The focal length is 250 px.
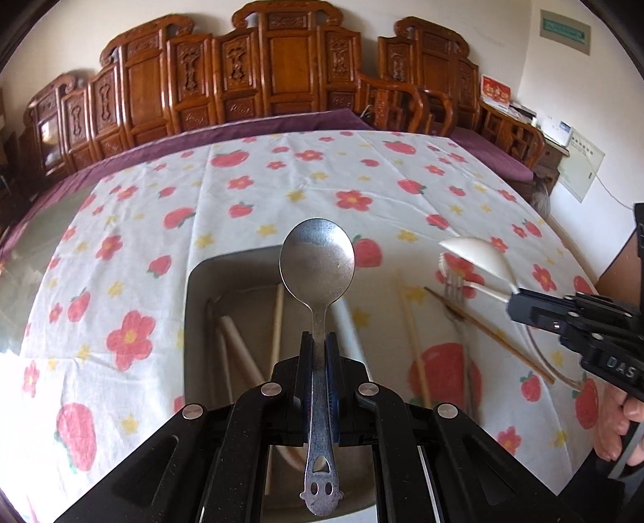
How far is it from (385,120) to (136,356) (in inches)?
41.57

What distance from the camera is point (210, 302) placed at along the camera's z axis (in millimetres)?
226

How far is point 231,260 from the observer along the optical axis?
0.216 meters

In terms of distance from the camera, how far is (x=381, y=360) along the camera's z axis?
0.208 m

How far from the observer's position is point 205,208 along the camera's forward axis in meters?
0.349

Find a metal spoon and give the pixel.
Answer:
(318, 264)

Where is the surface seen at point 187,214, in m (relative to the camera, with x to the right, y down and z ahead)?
(-0.200, -0.072, 0.338)

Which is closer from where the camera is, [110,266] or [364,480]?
[364,480]

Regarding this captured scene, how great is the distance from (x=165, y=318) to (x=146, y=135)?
3.908 ft

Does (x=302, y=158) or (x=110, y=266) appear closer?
(x=110, y=266)

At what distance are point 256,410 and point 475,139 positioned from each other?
56.12 inches

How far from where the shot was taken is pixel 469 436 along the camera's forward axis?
0.164 feet

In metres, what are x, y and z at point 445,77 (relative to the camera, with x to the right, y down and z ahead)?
(0.708, -1.080, 1.053)

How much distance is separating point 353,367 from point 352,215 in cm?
27.5

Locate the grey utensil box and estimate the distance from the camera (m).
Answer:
(204,285), 0.211 m

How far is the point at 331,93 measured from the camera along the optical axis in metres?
1.041

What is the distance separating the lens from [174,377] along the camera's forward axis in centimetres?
18.3

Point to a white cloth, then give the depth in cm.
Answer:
(320, 177), 41.2 cm

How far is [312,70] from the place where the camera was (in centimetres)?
95.5
